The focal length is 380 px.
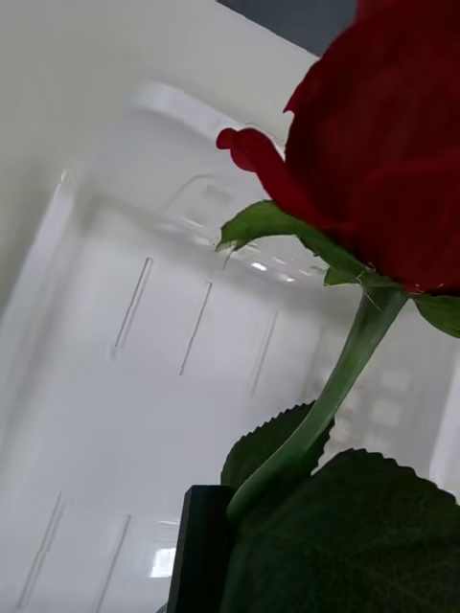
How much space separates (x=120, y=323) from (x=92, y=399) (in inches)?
2.20

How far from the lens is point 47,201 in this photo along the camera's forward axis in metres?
0.258

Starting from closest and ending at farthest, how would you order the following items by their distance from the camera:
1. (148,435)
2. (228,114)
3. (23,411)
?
(23,411) < (148,435) < (228,114)

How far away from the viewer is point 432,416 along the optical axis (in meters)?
0.237

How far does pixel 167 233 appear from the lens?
27.7 cm

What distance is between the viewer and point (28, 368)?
0.243 meters

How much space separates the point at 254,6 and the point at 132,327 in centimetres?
28.4

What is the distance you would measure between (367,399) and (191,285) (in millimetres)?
159

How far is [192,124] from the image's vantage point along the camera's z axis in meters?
0.175

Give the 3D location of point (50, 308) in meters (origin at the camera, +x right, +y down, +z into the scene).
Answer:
(-0.116, 0.001, 0.249)

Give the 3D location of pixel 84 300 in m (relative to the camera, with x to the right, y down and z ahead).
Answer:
(-0.096, -0.005, 0.258)

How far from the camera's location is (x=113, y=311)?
10.40 inches

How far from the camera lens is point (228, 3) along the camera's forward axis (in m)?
0.306

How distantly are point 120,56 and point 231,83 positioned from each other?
0.286ft

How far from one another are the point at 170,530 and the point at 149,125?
0.883ft

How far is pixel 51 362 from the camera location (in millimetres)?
251

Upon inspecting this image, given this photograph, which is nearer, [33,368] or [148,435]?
[33,368]

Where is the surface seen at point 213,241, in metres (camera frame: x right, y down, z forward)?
(-0.009, -0.050, 0.285)

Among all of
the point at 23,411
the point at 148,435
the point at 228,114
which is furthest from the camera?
the point at 228,114

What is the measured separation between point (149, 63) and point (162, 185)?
0.396ft

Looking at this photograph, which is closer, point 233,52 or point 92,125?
point 92,125

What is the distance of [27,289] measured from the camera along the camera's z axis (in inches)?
8.66

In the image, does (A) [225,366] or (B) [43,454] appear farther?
(A) [225,366]
